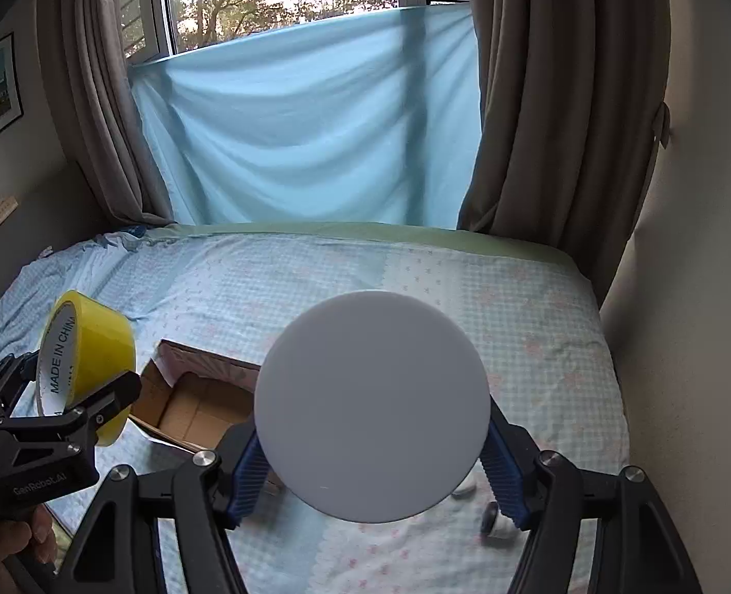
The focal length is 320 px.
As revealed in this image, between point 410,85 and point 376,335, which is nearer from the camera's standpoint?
point 376,335

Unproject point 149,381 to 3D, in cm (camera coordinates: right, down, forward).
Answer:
(-41.2, 15.3, 48.2)

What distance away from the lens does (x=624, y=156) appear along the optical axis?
515 mm

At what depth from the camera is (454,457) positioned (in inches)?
2.93

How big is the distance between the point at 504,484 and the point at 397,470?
0.106ft

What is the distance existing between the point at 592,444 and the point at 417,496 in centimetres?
52.6

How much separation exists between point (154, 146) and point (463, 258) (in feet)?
4.207

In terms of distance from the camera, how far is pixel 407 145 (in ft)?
2.888

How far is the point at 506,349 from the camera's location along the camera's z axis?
54.8 cm

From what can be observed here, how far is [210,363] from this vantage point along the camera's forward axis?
0.511m

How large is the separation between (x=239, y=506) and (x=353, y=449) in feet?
0.117

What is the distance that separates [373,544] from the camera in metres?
0.346

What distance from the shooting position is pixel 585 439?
39.9 cm

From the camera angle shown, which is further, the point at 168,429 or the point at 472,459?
the point at 168,429

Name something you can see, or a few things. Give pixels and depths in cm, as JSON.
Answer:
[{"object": "box", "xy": [190, 410], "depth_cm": 51.5}, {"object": "white lid", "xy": [372, 405], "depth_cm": 8.1}]

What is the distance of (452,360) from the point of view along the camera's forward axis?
8.3 cm

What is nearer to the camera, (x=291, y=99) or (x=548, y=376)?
(x=548, y=376)

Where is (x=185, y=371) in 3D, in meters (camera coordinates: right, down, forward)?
(-0.376, 0.149, 0.566)
